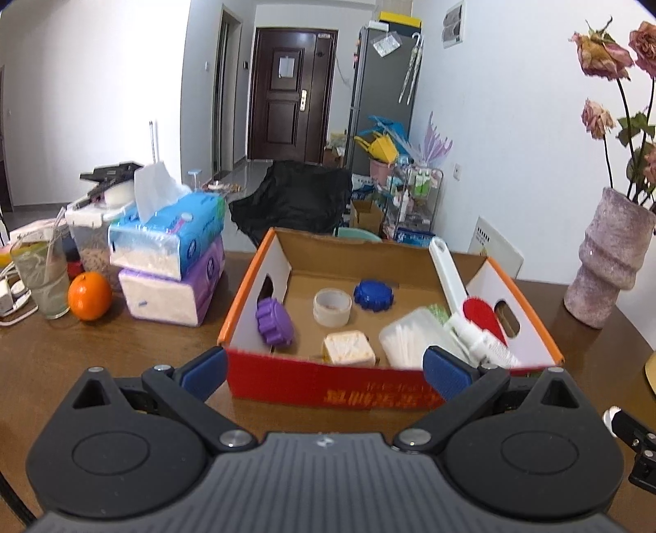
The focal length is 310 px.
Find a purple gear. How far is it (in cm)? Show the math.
Position in the image: (273, 320)
Endpoints: (263, 299), (284, 347)
Apparent size = √((284 − 263)² + (347 − 299)²) = 52 px
True size ≈ 5.3 cm
Distance = focal length × true size ÷ apparent size = 310 × 5.3 ÷ 52 = 31.6 cm
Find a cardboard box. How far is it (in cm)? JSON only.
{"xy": [328, 378], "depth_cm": 23.4}
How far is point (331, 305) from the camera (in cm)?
38.2
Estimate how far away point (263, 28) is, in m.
3.305
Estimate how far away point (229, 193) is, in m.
2.816
